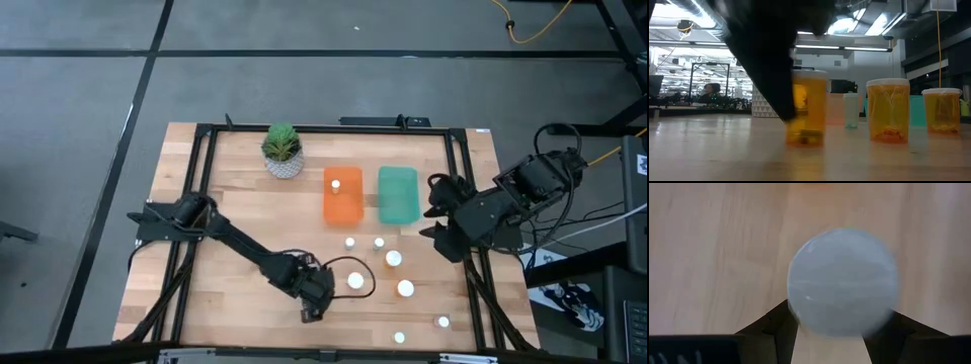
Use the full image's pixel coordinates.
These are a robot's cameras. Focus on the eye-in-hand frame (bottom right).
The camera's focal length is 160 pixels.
1. sideways offset the round white cap at 842,281 vs gripper
right: 0.4cm
2. image from the wrist: is it up or down to get on the round white cap at 842,281
up
